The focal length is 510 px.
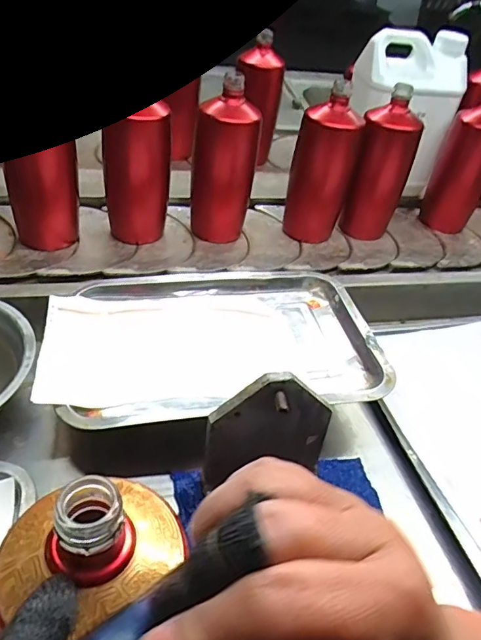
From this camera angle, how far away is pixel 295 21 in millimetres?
1805

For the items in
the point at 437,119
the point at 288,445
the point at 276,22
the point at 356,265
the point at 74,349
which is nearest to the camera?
the point at 288,445

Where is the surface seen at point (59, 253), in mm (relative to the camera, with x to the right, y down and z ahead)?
(-231, -85, 651)

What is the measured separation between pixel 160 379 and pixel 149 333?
0.211 feet

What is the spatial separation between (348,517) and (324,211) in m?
0.609

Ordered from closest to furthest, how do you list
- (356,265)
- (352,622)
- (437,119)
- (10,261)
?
(352,622) → (10,261) → (356,265) → (437,119)

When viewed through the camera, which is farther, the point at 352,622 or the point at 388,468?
the point at 388,468

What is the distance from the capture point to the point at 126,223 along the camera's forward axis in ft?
2.213

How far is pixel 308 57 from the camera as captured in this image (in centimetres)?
181.9

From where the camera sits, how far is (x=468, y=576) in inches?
15.61

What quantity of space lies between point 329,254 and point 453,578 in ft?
1.447

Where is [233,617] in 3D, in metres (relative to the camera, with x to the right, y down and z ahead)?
(-0.002, 0.082, 0.141)

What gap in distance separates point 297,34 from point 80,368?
5.791ft

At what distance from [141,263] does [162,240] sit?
0.209 feet

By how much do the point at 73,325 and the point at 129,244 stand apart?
0.724ft

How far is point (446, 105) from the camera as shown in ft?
2.571

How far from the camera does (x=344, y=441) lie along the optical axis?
1.727 ft

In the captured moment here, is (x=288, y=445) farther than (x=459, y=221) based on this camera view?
No

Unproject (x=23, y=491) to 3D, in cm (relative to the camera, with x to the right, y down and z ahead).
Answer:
(-16.9, 13.3, 39.6)

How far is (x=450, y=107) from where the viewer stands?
2.577 ft

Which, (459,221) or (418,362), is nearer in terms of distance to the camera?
(418,362)

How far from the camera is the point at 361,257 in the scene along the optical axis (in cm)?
72.2

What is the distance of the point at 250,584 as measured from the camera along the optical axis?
0.144 metres
